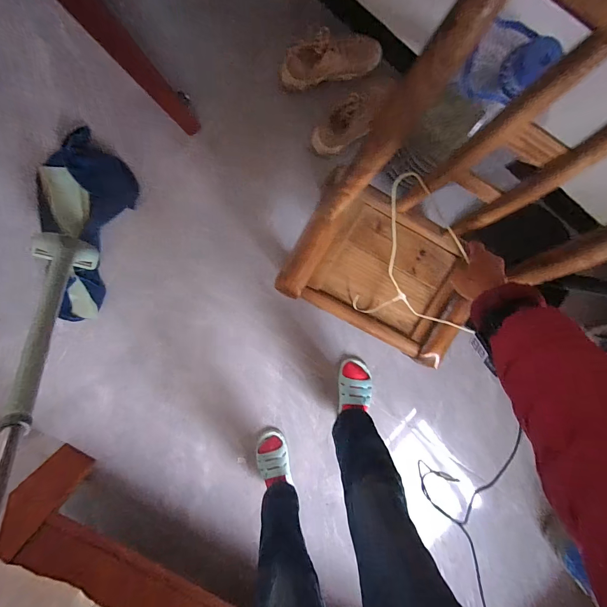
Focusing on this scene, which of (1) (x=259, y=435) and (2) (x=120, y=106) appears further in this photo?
(1) (x=259, y=435)

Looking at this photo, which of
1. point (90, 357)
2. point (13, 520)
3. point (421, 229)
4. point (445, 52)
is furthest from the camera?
point (90, 357)

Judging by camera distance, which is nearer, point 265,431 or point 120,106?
point 120,106

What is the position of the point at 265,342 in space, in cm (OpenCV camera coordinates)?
(-11.4, 11.7, 96.8)

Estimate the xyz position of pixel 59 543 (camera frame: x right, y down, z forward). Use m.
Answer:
(-0.558, 0.549, 0.734)

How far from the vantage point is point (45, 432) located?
3.215ft

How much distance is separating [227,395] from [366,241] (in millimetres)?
658

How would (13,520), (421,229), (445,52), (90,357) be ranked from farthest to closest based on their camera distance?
(90,357) → (13,520) → (421,229) → (445,52)

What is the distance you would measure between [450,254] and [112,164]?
887 mm

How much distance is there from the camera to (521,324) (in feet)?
1.184

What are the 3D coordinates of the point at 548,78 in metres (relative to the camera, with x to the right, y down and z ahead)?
(0.246, -0.226, 0.322)

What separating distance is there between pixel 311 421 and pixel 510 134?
89.3 centimetres

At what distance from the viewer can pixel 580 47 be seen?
0.293m

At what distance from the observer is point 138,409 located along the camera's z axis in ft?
3.310

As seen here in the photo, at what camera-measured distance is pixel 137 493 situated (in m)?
1.032

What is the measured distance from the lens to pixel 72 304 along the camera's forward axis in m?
0.913

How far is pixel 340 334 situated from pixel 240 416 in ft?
1.352

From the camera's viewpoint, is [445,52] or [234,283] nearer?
[445,52]

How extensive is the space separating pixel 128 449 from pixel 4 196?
87.6 centimetres

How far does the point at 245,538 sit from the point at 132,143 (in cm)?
123.8

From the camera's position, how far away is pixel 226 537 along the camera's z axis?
1.048 meters

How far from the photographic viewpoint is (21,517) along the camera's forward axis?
77.5cm

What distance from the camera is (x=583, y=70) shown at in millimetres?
300
